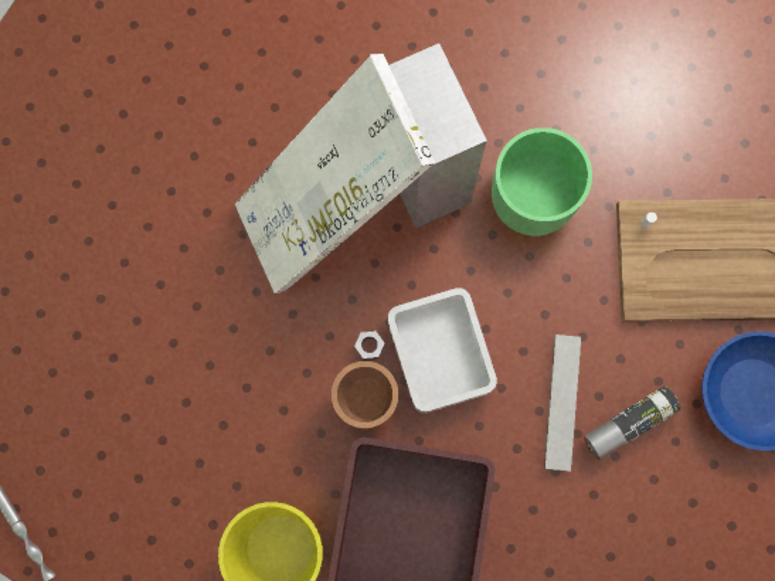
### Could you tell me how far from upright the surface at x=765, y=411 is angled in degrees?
90

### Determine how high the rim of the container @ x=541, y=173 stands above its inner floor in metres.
0.04

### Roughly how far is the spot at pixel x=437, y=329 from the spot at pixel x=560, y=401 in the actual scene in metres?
0.10

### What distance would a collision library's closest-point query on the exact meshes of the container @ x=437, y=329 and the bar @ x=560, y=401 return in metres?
0.04

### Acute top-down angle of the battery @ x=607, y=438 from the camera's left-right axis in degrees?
31

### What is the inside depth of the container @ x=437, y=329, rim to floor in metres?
0.02

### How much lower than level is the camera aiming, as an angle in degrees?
79

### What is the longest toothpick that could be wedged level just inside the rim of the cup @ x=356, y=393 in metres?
0.04

